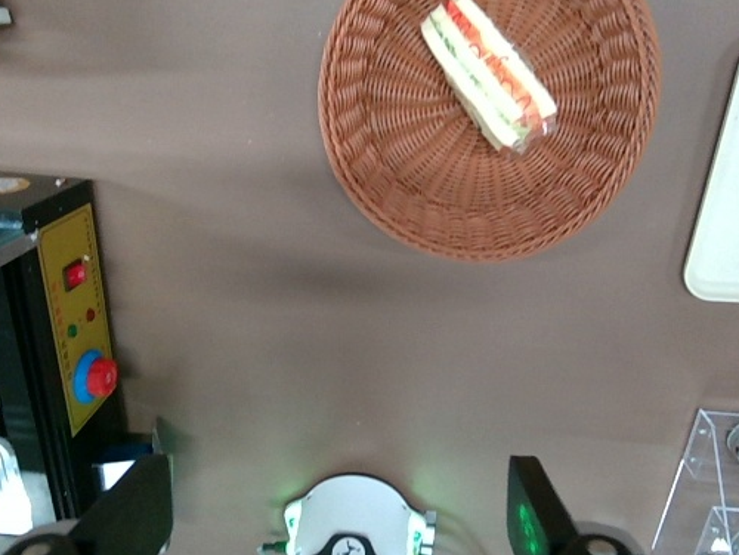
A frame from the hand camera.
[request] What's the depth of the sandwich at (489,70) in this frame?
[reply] Around 44.7 centimeters
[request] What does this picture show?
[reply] It shows a tabletop seen from above, with a wrapped sandwich in a woven basket, a black machine with a yellow control panel, part of a white tray, a clear plastic item and a robot gripper at the bottom edge.
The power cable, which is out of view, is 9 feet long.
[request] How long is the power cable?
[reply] 9 feet
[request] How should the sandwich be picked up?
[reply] Gently, without squashing it.
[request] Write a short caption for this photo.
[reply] A robot gripper's view of a tabletop with food in a basket.
